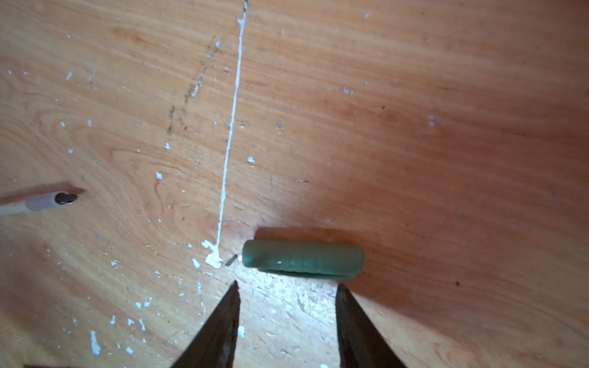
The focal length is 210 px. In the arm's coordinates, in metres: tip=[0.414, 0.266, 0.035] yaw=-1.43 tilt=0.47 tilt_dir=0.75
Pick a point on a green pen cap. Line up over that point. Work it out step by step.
Green pen cap: at (303, 260)
Spot straight below the gripper: (297, 279)
Gap right in the image ≈ 0.005 m
Gap up in the image ≈ 0.015 m
Image right, in the arm's axes = (cos(yaw), sin(yaw)) = (cos(-1.43), sin(-1.43)) = (0.140, -0.990)
Image up, in the arm's axes = (-sin(yaw), cos(yaw)) = (0.990, 0.140)
Move = gap right × image right + gap up × image up = 0.005 × (0.140, -0.990) + 0.015 × (0.990, 0.140) = (0.016, -0.003) m
Target = tip + move = (0.414, 0.266) + (0.016, -0.003) = (0.430, 0.263) m
Length of the move = √(0.016² + (-0.003)²) = 0.016 m
Lined up before the move (within 0.02 m)? 0.016 < 0.02, so yes
